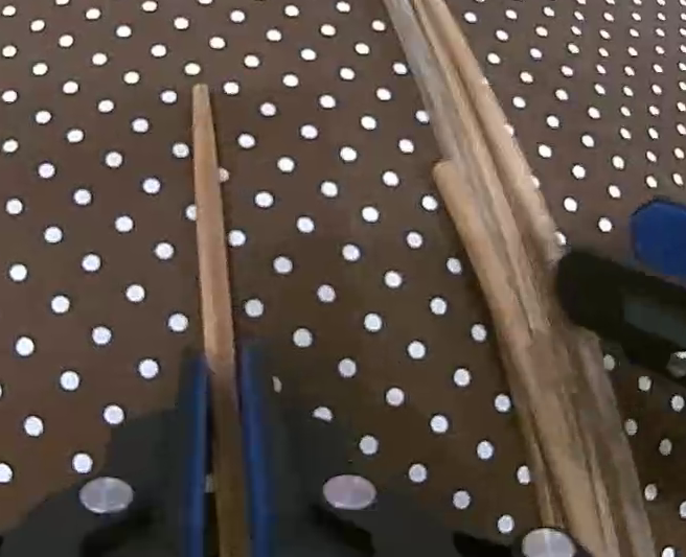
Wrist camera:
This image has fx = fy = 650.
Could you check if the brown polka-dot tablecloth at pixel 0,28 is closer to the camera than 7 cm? Nope.
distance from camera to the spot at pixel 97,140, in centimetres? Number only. 13.8
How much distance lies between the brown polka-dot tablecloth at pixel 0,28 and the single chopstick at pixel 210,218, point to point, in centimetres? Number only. 8.3
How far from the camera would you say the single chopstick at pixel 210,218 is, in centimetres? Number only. 13.3
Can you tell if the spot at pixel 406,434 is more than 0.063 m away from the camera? Yep.
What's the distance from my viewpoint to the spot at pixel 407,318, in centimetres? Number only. 13.8
